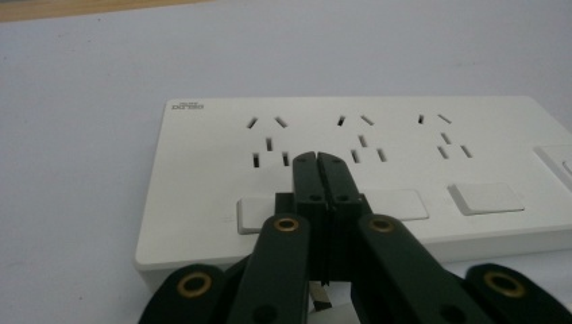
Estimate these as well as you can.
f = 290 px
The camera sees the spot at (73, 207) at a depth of 0.13 m.
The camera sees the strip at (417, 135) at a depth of 0.14 m.
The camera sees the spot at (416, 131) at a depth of 0.15 m.
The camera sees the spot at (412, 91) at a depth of 0.21 m.
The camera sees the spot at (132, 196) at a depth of 0.14 m.
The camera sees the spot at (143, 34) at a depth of 0.23 m.
